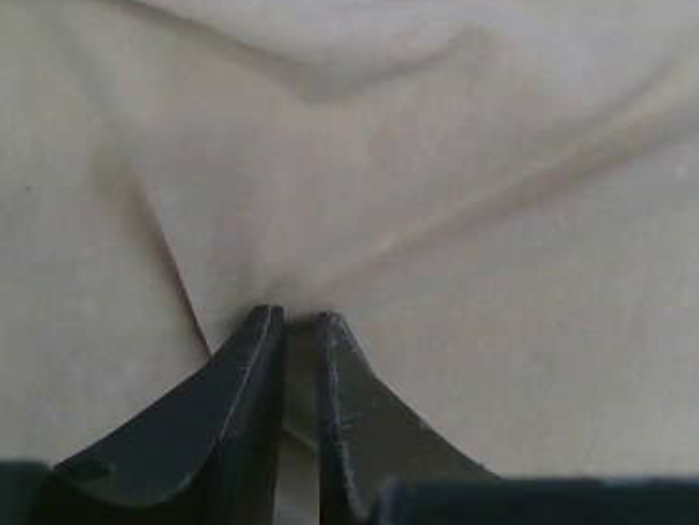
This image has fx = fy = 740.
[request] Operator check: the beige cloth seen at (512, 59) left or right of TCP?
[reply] right
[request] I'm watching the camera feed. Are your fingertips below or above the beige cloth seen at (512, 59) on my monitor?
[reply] below
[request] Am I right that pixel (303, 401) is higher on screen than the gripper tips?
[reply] no
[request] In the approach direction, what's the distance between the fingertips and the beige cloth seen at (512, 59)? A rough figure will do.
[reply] 0.05 metres
